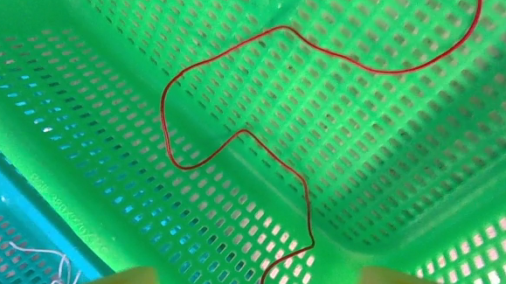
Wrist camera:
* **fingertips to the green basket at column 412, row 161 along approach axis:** 9.8 centimeters
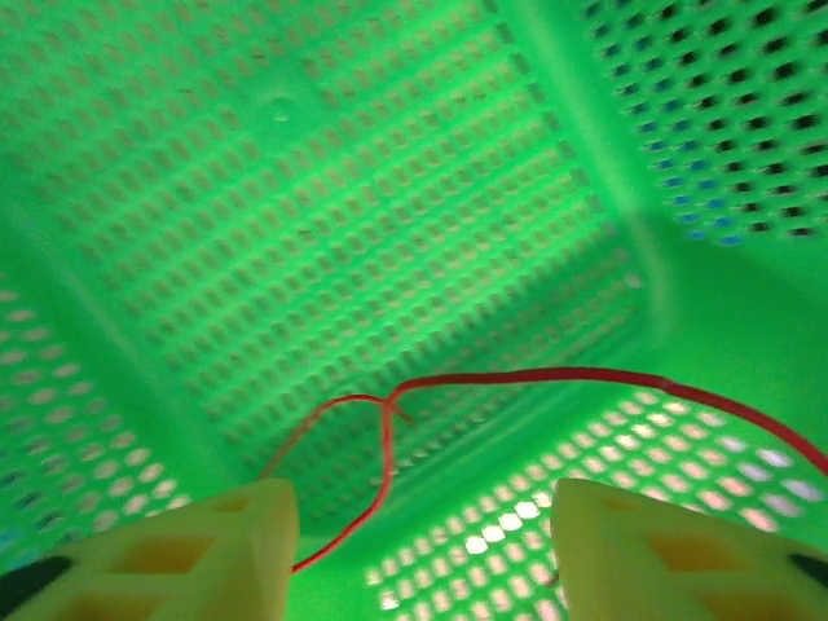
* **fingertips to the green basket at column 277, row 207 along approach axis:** 11.0 centimeters
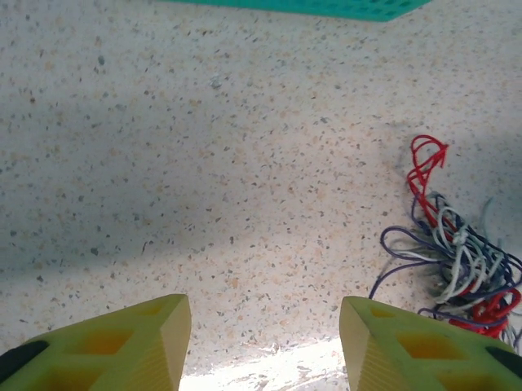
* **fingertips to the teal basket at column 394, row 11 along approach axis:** 16.9 centimeters
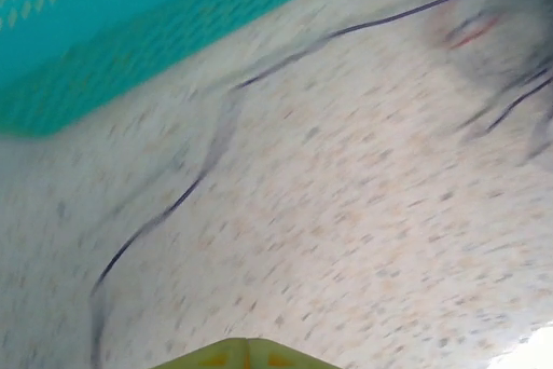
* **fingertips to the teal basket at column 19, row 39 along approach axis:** 5.6 centimeters
